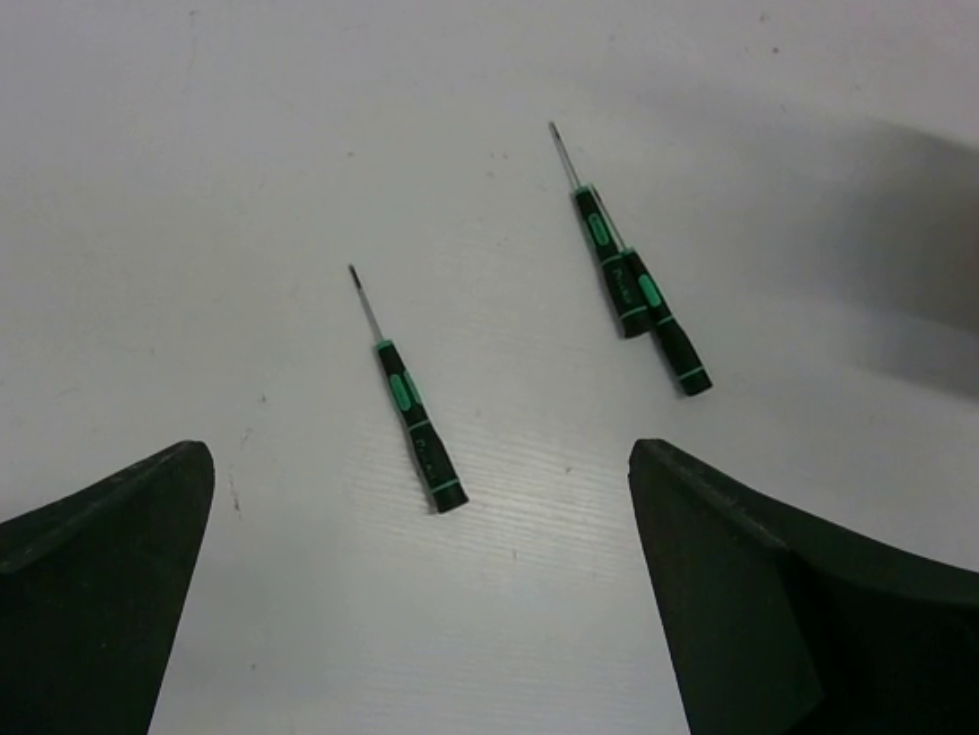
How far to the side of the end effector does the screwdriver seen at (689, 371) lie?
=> It comes to 14.9 cm right.
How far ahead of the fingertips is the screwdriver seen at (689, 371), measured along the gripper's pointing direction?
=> 18.1 cm along the approach axis.
